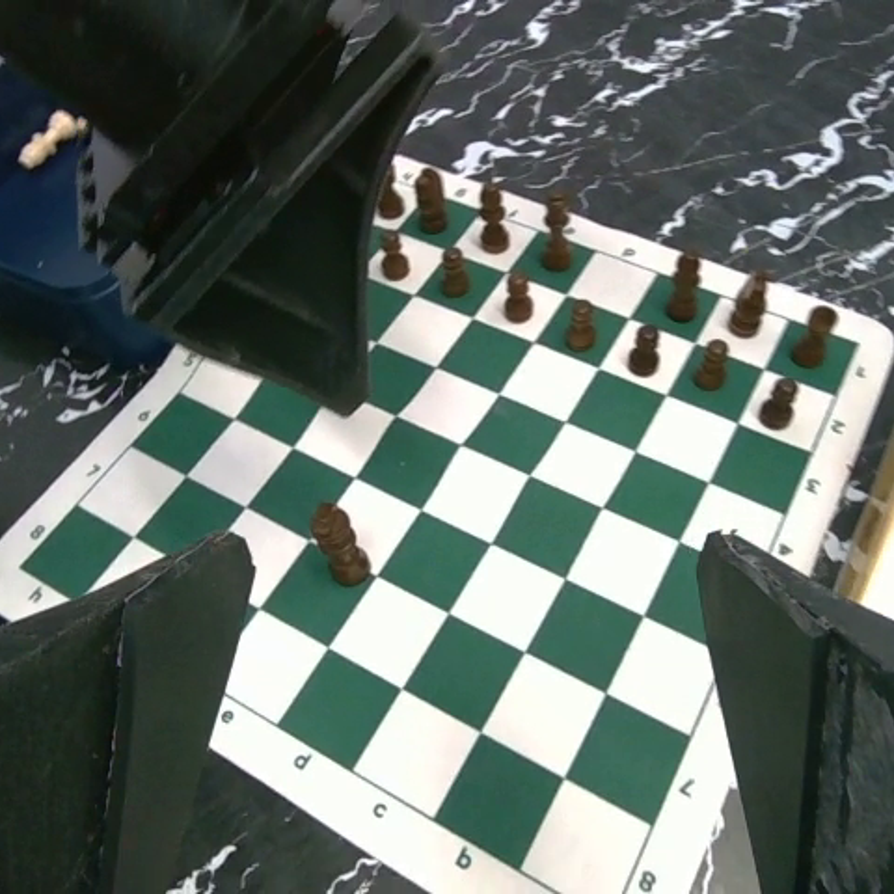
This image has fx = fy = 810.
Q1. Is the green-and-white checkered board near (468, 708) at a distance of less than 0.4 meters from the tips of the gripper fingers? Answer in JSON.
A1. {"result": true}

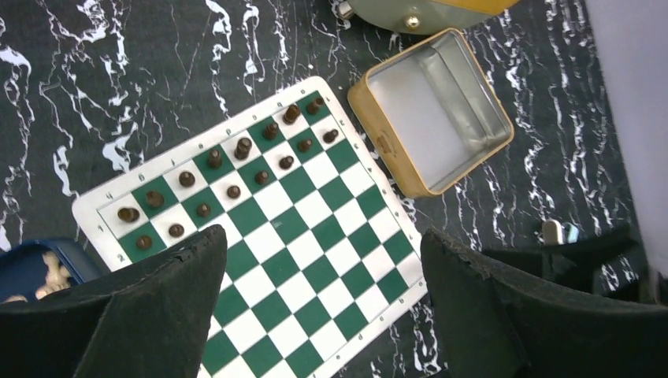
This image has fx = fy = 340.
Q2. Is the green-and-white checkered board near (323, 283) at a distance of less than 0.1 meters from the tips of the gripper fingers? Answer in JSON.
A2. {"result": false}

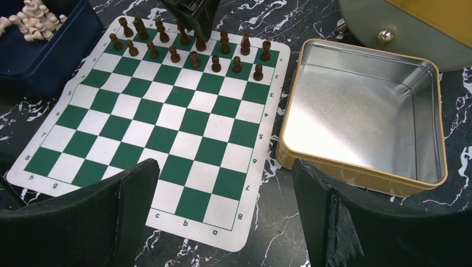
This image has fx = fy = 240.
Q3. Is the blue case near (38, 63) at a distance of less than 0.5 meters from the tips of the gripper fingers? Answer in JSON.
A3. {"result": true}

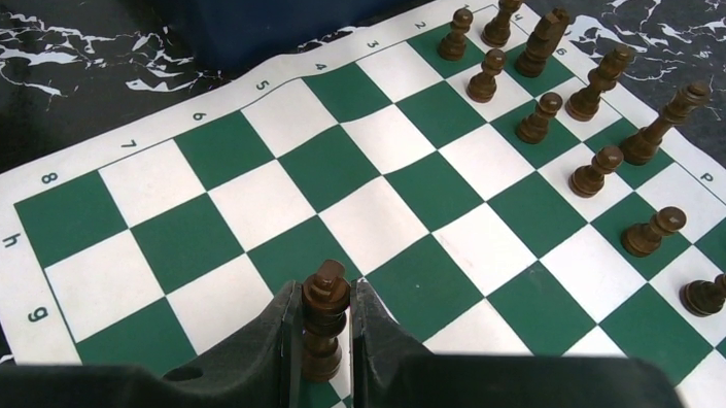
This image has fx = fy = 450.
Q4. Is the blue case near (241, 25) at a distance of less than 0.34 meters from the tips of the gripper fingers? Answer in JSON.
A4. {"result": true}

